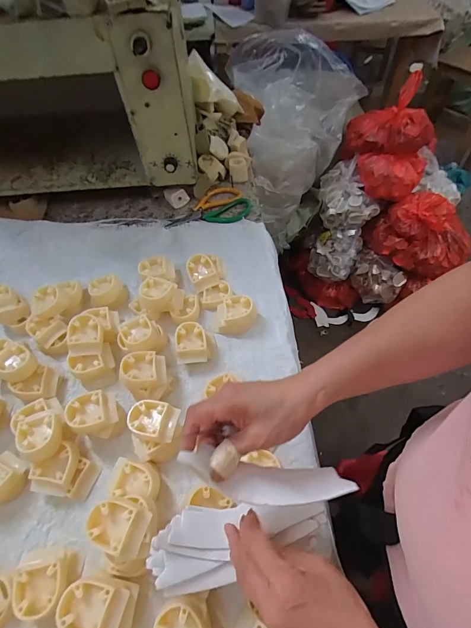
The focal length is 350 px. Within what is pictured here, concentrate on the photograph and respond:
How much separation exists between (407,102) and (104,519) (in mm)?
1458

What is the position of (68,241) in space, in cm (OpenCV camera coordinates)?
(-31.5, -13.6, 66.0)

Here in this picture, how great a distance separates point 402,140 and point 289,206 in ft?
1.393

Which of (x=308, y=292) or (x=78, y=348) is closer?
(x=78, y=348)

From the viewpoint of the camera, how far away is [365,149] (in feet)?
4.015

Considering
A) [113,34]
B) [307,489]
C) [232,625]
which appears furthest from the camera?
[113,34]

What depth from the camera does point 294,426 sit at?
0.291 meters

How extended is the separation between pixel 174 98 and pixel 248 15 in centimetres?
102.5

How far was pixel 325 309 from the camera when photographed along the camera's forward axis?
1.453 metres

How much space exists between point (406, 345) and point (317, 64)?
114.1 centimetres

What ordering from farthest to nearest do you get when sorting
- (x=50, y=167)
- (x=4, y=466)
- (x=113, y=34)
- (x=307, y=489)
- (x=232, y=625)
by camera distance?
(x=50, y=167)
(x=113, y=34)
(x=4, y=466)
(x=232, y=625)
(x=307, y=489)

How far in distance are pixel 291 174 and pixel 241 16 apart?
68.8 cm

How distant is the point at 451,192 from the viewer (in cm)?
128.1

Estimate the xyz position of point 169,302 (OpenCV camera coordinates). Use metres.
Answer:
(-0.107, -0.019, 0.567)

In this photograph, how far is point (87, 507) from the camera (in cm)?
44.8

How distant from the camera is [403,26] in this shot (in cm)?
135.8

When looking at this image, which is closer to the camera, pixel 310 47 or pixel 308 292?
pixel 310 47

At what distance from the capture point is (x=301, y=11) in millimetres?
1236

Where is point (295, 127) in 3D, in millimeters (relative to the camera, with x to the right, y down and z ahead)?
(186, -579, 1089)

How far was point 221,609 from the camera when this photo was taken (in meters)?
0.383

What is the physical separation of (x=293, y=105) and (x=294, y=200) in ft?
0.961

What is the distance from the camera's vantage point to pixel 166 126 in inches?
24.31

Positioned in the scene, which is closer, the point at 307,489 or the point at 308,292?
the point at 307,489
